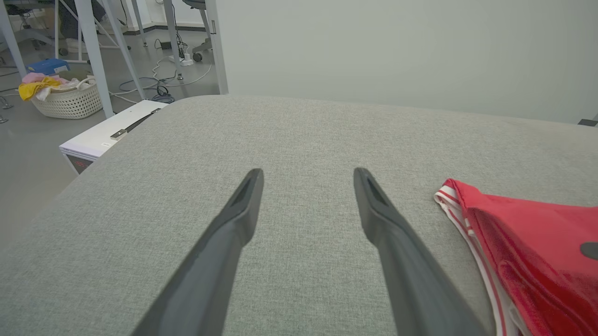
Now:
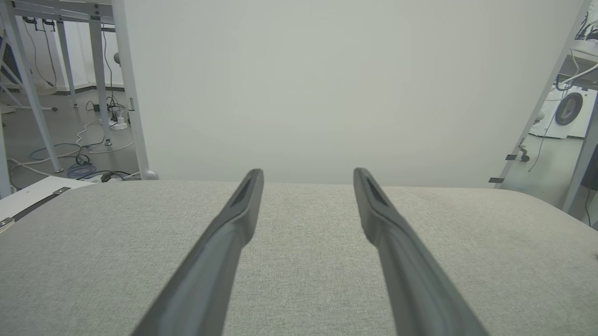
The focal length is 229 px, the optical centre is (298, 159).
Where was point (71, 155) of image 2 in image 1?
[151, 87]
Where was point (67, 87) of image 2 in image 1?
[136, 27]
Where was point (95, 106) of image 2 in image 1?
[163, 44]
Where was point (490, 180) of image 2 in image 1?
[581, 121]
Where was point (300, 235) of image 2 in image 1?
[387, 138]
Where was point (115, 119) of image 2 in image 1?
[182, 56]
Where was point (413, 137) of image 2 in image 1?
[503, 65]
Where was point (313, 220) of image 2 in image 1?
[398, 128]
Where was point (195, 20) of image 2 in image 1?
out of view
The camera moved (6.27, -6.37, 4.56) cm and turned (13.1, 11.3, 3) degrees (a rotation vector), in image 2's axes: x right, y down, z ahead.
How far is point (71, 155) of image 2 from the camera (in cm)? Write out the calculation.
Match in image 1: (151, 87)
Lens distortion: too large to triangulate
Depth ≈ 121.8 cm
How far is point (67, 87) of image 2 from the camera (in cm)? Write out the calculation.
Match in image 1: (136, 27)
Lens distortion: too large to triangulate
Depth ≈ 218.5 cm
